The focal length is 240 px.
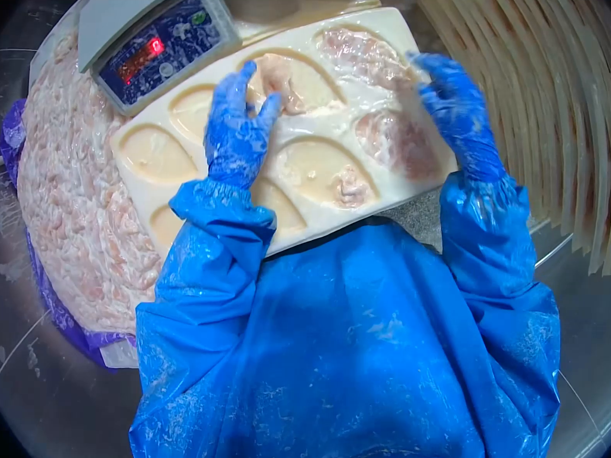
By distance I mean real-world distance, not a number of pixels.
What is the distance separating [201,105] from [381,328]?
34.3 cm

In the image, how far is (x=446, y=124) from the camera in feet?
0.646

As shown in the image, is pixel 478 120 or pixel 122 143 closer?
pixel 478 120

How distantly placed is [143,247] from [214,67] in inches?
12.12

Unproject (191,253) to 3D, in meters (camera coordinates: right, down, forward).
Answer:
(-0.112, 0.024, 0.215)

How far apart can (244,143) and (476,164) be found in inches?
9.23

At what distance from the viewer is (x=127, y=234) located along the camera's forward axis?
342mm

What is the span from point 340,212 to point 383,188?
71 millimetres

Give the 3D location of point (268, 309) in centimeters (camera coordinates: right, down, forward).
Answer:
(-4.5, 9.6, 27.3)

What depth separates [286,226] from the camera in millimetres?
342

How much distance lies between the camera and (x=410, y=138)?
11.57 inches

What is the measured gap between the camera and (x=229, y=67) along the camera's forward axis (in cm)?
25.7

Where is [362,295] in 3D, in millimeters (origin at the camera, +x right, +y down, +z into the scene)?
(58, 69, 236)

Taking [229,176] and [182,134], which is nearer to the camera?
[229,176]

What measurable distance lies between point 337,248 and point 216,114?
0.255 meters

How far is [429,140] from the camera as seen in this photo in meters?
0.295

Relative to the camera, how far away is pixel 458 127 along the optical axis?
18.8 centimetres

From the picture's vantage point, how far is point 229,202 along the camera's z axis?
0.217m

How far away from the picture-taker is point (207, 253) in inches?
8.70

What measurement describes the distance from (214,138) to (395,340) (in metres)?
0.252
